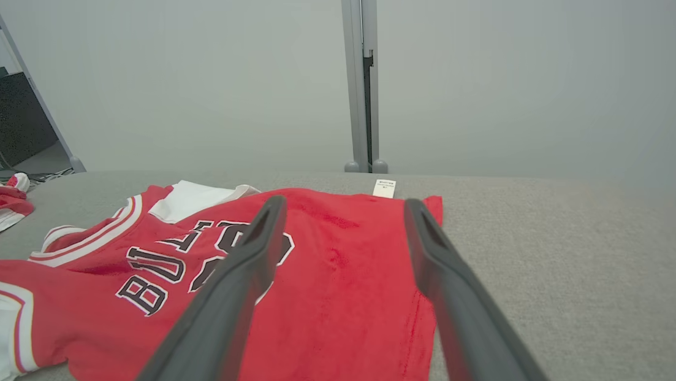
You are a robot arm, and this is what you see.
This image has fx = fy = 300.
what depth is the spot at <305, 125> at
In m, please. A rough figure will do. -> Looks like 0.74 m.
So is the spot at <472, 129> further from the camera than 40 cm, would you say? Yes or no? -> yes
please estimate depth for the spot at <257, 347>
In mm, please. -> It's about 211 mm away.
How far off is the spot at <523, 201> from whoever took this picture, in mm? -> The depth is 353 mm.
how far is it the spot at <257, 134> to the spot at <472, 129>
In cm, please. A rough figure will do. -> Roughly 53 cm.
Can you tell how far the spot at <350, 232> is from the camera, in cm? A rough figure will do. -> Its depth is about 31 cm.
